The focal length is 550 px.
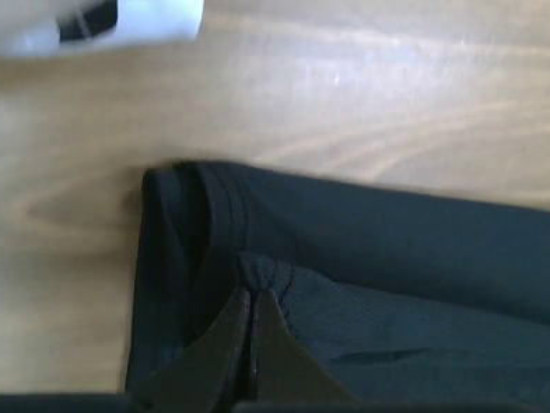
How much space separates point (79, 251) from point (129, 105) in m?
0.049

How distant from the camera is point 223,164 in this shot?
0.600 ft

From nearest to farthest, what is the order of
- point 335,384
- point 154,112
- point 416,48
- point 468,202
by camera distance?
point 335,384 < point 154,112 < point 416,48 < point 468,202

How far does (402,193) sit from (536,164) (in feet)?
0.218

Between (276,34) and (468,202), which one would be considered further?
(468,202)

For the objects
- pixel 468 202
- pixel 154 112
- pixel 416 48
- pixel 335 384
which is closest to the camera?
pixel 335 384

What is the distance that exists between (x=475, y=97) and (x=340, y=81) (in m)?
0.058

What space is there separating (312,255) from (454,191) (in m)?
0.066

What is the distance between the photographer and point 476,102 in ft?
0.702

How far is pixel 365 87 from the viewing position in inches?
7.72

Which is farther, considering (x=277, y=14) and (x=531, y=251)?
(x=531, y=251)

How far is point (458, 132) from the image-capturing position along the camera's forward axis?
0.214 m

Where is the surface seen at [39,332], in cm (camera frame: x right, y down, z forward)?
(-7.6, 4.1, 17.5)

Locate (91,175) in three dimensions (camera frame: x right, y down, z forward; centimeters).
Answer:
(-5.7, -0.9, 17.1)

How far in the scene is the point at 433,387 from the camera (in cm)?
23.5

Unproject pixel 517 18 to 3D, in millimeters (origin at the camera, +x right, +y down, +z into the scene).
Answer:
(93, -72, 212)

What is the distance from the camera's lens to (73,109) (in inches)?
6.48

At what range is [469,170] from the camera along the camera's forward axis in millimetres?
220

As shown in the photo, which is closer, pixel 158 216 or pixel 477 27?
pixel 158 216

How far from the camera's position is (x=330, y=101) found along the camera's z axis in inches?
7.59

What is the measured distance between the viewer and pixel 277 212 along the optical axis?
19.2 centimetres

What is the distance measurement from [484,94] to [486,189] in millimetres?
39

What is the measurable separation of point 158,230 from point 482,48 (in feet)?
0.453
